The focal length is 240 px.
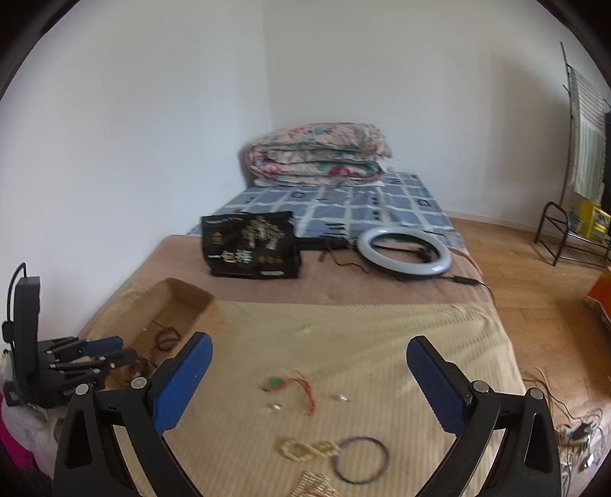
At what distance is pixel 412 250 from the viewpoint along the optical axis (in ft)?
1.915

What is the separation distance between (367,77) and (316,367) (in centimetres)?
163.9

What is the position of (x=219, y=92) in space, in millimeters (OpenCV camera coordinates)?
(-421, -834, 848)

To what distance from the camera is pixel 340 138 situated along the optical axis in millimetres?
1004

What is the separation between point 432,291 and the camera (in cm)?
46.3

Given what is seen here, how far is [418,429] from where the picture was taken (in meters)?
0.237

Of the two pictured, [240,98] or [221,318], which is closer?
[221,318]

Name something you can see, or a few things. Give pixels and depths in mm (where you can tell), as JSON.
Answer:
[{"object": "gold chain", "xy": [302, 447]}, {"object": "pendant", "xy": [275, 382], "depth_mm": 325}]

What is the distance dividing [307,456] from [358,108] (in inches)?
66.60

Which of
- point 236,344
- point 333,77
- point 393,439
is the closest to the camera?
point 393,439

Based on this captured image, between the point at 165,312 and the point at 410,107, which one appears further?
the point at 410,107

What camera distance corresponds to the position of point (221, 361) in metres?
0.358

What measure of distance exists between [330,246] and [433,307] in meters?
0.310

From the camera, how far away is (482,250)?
1168 millimetres

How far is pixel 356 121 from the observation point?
1.339m

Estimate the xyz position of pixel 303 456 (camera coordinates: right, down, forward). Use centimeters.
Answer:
(-0.5, 24.4, 22.9)

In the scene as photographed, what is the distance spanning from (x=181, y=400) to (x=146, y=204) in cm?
78.1

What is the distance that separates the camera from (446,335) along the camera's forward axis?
0.358m
